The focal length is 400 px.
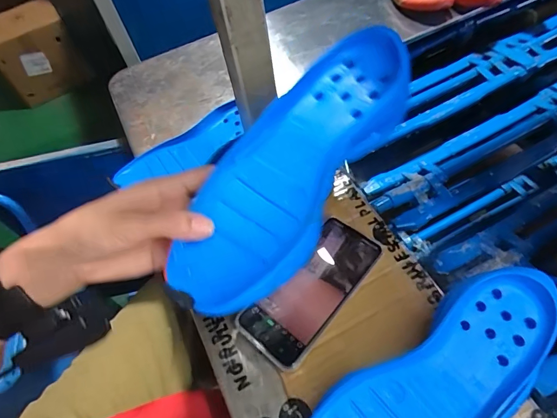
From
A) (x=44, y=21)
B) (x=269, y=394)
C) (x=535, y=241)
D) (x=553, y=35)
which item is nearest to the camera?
(x=269, y=394)

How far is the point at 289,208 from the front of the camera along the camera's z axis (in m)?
0.269

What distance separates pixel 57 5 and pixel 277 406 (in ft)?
7.634

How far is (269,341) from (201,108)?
15.98 inches

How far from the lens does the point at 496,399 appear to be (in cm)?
30.7

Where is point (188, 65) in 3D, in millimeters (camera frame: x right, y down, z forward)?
(-164, -263, 710)

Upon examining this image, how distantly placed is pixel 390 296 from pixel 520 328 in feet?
0.405

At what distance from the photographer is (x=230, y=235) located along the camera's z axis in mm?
270

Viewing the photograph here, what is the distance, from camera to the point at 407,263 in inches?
17.09

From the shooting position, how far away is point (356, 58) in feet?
0.981

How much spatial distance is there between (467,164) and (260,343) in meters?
0.389

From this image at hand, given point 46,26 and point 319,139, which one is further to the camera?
point 46,26

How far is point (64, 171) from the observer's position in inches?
28.72

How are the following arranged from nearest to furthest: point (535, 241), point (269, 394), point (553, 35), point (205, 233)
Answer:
point (205, 233)
point (269, 394)
point (535, 241)
point (553, 35)

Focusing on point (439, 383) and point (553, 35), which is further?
point (553, 35)

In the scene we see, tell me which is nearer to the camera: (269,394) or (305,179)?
(305,179)

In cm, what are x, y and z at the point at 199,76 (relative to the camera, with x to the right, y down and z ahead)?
(-13.8, -23.2, 68.1)

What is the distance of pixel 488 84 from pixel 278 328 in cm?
53.1

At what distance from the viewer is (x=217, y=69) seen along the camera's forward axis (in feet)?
2.225

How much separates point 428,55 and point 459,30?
0.069 m

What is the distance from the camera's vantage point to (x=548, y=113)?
1.906 feet

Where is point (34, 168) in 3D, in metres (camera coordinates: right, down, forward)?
(-0.439, -0.075, 0.716)

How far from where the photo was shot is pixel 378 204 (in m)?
0.533
